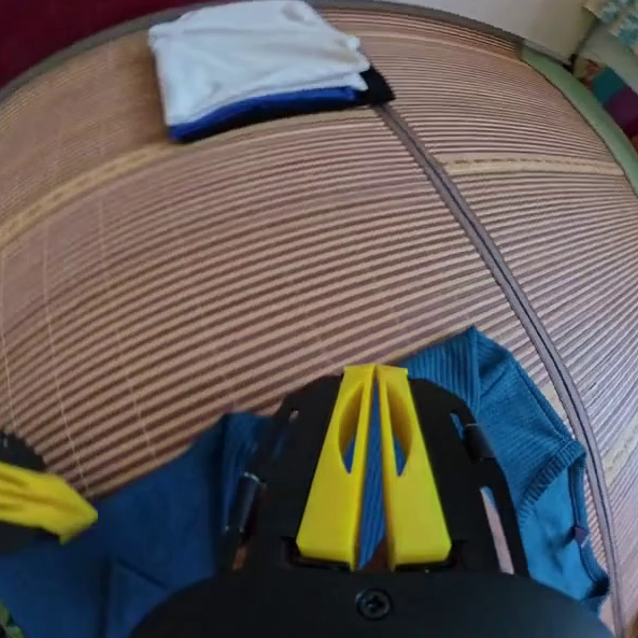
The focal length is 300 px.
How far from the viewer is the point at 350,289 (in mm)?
372

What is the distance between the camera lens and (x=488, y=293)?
393 mm

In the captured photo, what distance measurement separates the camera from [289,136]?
0.460 metres

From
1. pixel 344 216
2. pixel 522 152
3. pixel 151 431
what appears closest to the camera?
pixel 151 431

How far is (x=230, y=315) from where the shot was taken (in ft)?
1.150

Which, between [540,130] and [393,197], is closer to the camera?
[393,197]

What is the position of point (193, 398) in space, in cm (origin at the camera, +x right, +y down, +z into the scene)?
(-14.1, 8.2, 31.7)

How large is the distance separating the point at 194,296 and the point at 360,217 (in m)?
0.239

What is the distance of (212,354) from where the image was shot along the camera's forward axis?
33.3cm

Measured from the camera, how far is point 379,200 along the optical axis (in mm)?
426

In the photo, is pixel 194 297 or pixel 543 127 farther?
pixel 543 127

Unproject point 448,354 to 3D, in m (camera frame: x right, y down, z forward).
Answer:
(0.156, 0.040, 0.342)

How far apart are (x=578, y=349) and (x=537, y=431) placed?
0.628 ft

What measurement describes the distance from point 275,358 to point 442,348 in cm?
19.9

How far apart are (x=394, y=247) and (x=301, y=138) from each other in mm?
247

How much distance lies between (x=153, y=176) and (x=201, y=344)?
0.284 metres

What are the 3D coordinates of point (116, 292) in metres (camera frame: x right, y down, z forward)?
(-0.260, -0.043, 0.352)

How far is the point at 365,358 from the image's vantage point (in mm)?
341

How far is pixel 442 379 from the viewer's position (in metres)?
0.326

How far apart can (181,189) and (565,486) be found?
0.715 metres

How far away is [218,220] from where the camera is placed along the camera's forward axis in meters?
0.391

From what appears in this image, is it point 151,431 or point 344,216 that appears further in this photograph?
point 344,216

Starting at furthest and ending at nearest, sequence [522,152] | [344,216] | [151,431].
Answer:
[522,152]
[344,216]
[151,431]
